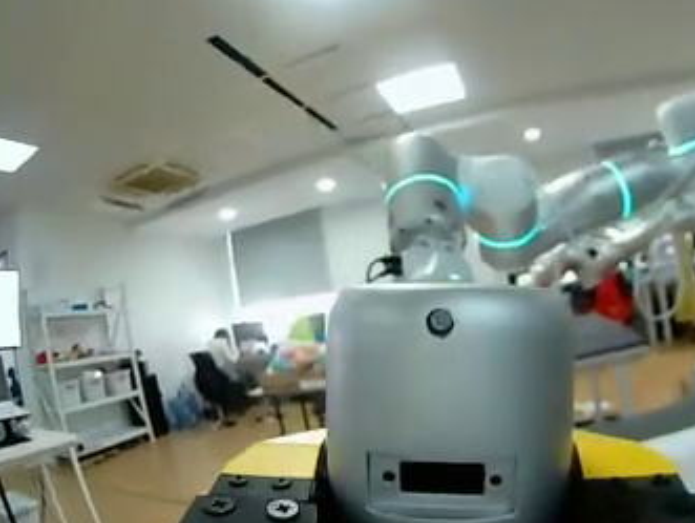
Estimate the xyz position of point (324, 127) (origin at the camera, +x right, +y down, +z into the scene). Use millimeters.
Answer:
(-231, -1151, 3749)

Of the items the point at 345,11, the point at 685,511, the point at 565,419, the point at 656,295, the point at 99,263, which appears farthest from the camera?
the point at 99,263

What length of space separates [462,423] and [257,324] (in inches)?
219.54

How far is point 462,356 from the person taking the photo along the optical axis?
0.07 m

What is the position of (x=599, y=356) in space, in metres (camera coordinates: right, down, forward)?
(0.863, 0.346, 1.351)

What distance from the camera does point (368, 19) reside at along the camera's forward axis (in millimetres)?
2309

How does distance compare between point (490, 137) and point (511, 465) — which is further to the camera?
point (490, 137)

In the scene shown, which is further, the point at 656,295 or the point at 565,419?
the point at 656,295

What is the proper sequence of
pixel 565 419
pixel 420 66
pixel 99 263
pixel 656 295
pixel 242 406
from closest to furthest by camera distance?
pixel 565 419
pixel 420 66
pixel 656 295
pixel 99 263
pixel 242 406

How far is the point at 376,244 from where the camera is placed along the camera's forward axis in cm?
520.5

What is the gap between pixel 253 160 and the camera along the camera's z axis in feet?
13.87

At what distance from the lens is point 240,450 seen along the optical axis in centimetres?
369.6

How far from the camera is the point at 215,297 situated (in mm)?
5922

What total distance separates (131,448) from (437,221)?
467.8 centimetres

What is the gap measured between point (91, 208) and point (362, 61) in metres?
3.54

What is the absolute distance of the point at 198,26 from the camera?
2104 millimetres

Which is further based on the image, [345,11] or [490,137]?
[490,137]

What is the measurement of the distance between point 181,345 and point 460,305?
18.915 ft

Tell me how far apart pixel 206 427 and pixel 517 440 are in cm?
531.2

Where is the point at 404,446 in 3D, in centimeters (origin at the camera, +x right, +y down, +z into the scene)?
(0.9, 3.4, 7.7)

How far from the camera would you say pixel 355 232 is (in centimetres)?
528.8

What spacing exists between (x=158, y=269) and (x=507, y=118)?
439.5 centimetres

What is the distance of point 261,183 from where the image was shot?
14.937 ft
